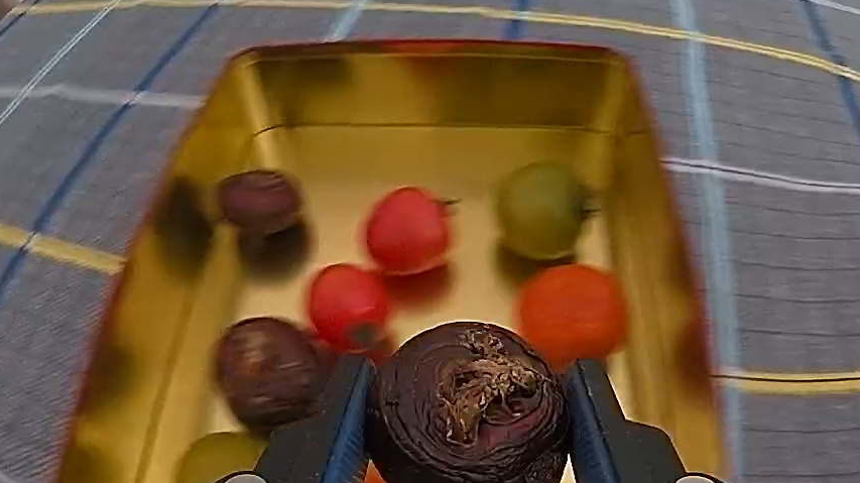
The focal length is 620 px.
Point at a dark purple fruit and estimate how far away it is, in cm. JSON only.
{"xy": [259, 203], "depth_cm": 22.6}
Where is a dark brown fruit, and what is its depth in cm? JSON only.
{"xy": [466, 431], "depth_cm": 9.6}
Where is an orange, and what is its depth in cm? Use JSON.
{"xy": [573, 308], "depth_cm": 18.8}
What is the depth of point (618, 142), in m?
0.257
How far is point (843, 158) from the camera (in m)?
0.278
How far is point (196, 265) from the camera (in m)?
0.227
